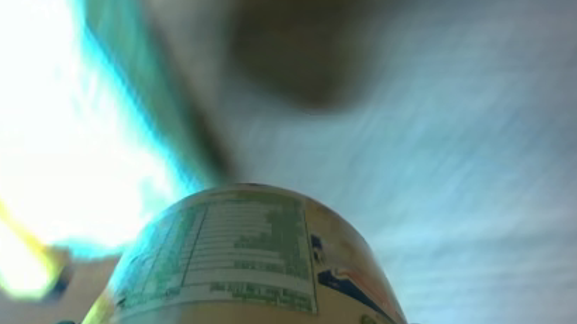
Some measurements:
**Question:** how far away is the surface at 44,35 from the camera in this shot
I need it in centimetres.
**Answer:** approximately 12.4 cm

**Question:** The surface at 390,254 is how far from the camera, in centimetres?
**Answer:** approximately 18.5 cm

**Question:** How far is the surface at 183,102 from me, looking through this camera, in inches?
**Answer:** approximately 5.9 in

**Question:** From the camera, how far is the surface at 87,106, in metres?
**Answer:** approximately 0.135 m

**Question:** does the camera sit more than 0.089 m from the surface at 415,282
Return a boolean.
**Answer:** true

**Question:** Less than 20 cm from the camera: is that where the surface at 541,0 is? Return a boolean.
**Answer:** true

